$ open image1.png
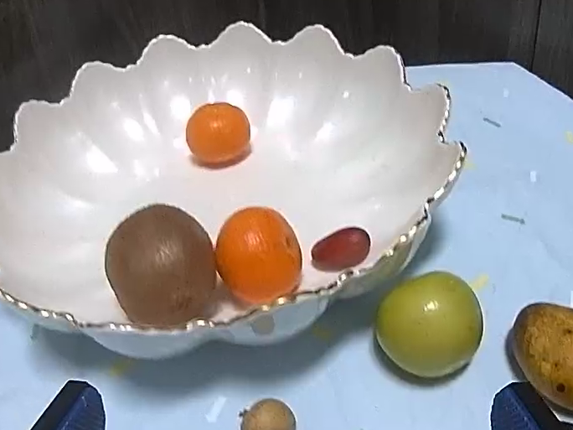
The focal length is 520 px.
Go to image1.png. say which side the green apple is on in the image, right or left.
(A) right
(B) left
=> A
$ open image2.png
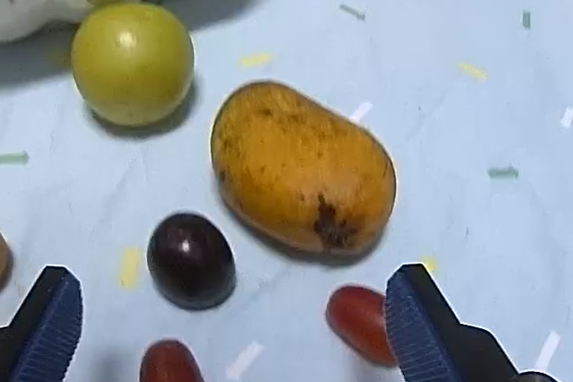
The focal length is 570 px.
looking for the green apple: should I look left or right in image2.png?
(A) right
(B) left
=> B
